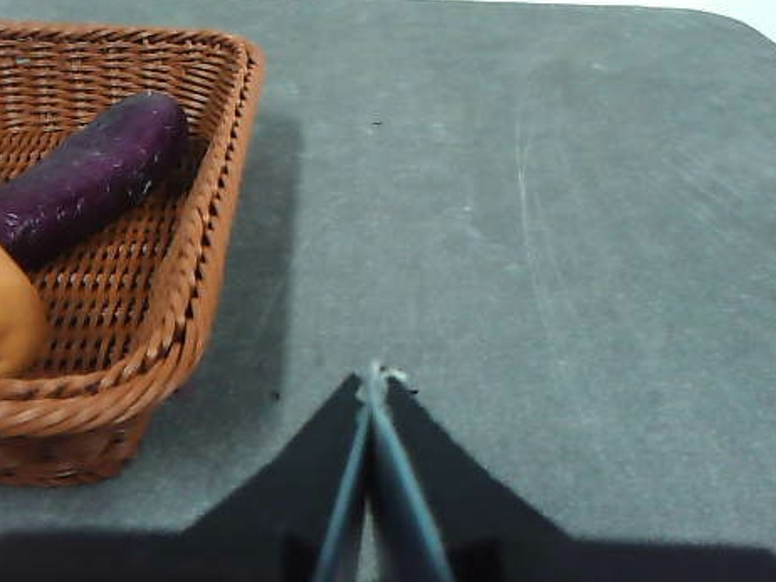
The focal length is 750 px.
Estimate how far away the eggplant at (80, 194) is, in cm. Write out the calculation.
Physical span: about 4.1 cm
Edges: (51, 151), (102, 226)
Span in the image = sqrt((102 - 51)^2 + (226 - 151)^2) = 91 px
Distance = focal length * physical span / span in the image = 750 * 4.1 / 91 = 33.8 cm
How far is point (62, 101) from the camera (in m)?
0.42
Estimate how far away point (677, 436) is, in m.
0.29
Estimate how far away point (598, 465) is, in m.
0.28
